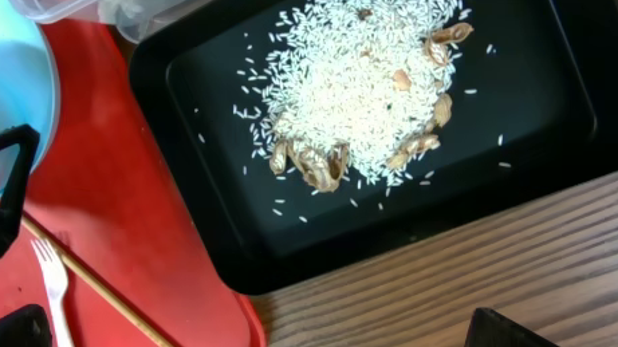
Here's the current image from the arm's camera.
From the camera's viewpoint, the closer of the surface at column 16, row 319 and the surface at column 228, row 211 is the surface at column 16, row 319.
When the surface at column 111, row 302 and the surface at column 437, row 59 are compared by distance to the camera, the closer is the surface at column 437, row 59.
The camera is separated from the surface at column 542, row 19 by 28.2 cm.
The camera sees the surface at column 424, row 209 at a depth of 30.8 cm.
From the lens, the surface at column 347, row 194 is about 31.3 cm away.
